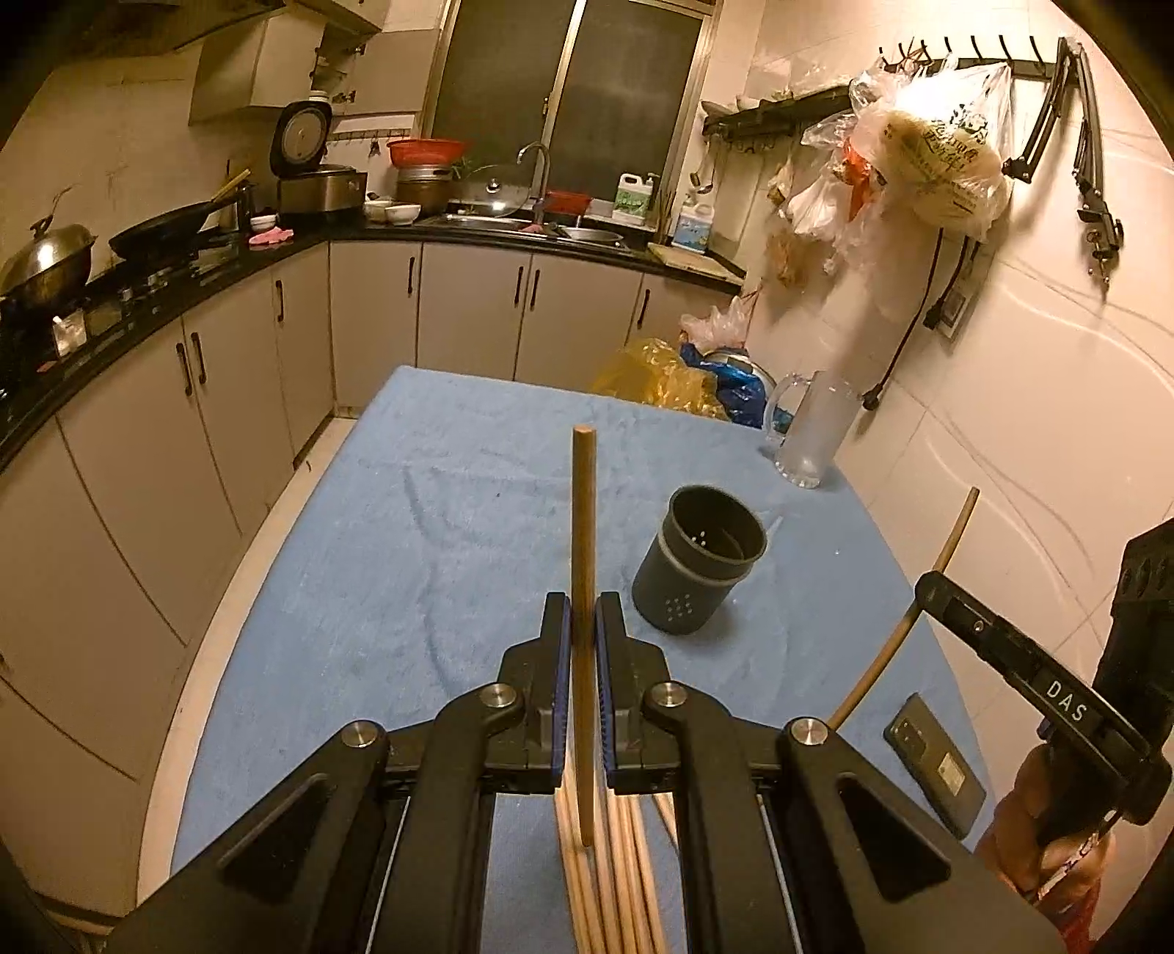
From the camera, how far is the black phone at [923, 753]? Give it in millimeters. 270 mm
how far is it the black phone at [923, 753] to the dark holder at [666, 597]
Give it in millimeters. 303 mm
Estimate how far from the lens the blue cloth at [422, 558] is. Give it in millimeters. 362 mm
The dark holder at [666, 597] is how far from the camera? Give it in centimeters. 34.1 cm
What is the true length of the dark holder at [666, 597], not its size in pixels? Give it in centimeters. 12.3 cm
